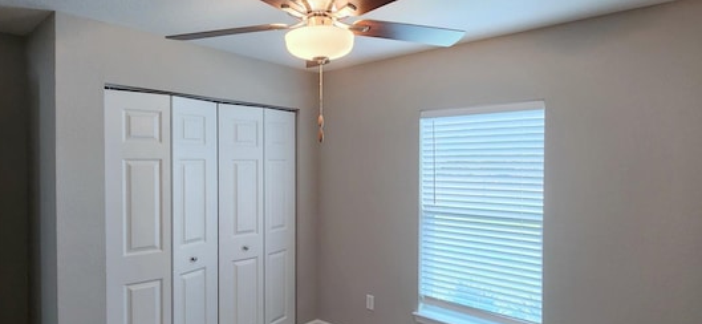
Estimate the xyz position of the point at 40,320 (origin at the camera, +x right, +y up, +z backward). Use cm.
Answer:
(-185, -95, -254)

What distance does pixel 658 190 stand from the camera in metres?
2.04

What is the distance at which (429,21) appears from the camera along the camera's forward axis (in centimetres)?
229

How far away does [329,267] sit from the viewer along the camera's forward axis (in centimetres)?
359

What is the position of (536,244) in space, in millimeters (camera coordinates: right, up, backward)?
(1119, -499, -2464)

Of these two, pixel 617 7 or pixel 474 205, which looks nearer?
pixel 617 7

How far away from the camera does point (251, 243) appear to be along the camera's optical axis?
3.24 m

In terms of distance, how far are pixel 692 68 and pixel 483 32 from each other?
3.45 ft

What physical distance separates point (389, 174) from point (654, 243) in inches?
66.4

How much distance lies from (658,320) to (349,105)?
2430 millimetres

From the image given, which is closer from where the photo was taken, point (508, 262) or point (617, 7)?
point (617, 7)

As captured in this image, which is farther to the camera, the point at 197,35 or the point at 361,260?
the point at 361,260

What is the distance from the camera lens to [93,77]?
93.7 inches

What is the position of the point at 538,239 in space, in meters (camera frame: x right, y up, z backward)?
(1.12, -0.47, -2.46)

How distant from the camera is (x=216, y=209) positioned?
9.90 feet

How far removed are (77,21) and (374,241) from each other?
2363 mm

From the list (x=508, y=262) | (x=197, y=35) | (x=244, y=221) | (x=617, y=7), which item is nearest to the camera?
(x=197, y=35)

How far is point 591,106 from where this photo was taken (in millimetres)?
2247

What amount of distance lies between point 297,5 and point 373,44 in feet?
4.55

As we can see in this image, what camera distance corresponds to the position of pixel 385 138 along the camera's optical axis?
3.17m

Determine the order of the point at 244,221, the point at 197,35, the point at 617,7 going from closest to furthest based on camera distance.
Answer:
the point at 197,35 < the point at 617,7 < the point at 244,221

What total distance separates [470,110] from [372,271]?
1466 millimetres

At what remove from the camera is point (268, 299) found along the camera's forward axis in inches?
132
